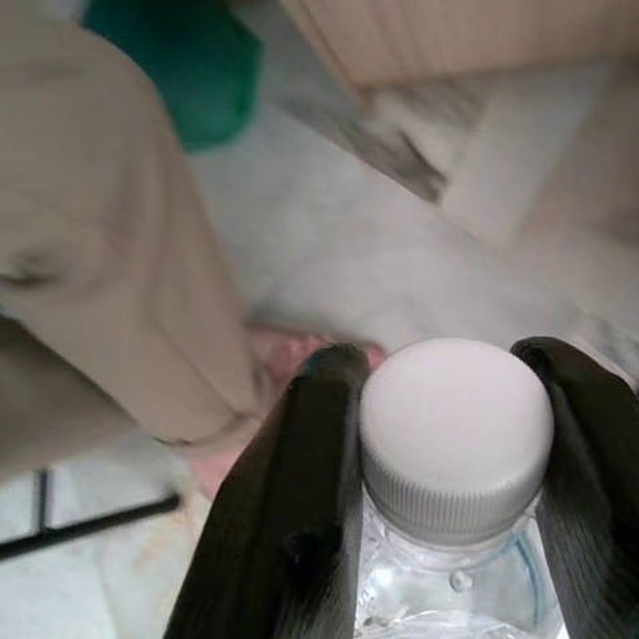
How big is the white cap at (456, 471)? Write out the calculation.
Actual size: about 3.1 cm
Endpoints: (456, 340), (456, 543)
Size in pixels = 543 - 340 = 203 px
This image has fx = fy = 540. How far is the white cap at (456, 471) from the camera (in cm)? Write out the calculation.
Depth = focal length * actual size / size in pixels = 540 * 3.1 / 203 = 8.2 cm
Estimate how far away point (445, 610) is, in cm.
11.2
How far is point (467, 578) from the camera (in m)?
0.098
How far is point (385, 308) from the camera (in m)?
0.720
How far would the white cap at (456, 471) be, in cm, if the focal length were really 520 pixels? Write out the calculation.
Depth = focal length * actual size / size in pixels = 520 * 3.1 / 203 = 7.9 cm
